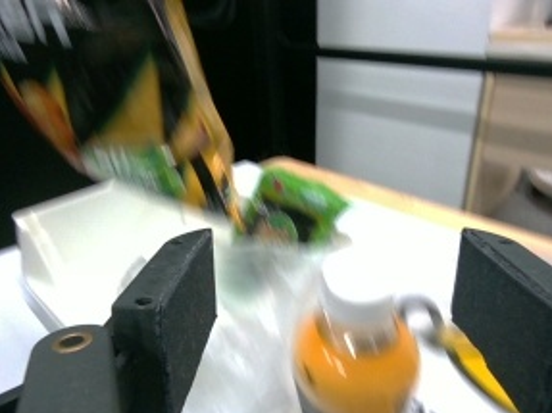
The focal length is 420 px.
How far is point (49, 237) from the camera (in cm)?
44.8
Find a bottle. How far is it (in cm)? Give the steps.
Location: (354, 365)
Opposite edges: (295, 354), (418, 354)
Span in the image = 418 - 295 = 123 px
Actual span ≈ 5.5 cm
Depth = focal length · actual span / span in the image = 420 · 5.5 / 123 = 18.8 cm
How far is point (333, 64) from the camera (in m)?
1.72
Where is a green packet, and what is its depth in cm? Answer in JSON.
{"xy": [293, 210], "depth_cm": 38.1}
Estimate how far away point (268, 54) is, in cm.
154.5
